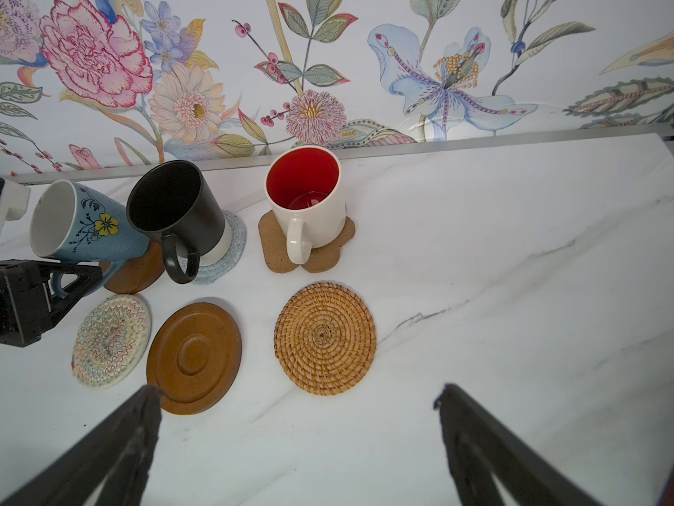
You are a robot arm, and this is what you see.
If the gripper must move toward the light blue mug, should it shift left or right in this view?
Answer:
Left
To move the light blue mug off the picture by the shortest route, should it be slid right or left?
Answer:
Left
Suppose the bare dark brown coaster located at 142,269 gets bumped rightward in the photo. Does that move it toward the centre?
Answer:
Yes
